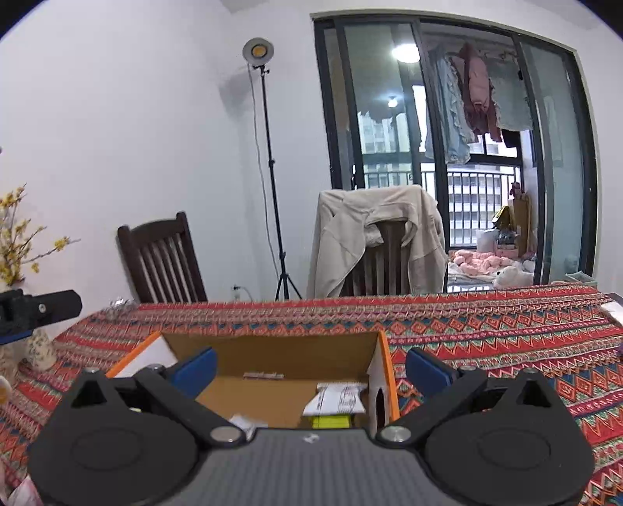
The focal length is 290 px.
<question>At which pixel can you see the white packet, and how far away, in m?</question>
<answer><337, 399>, 0.29 metres</answer>
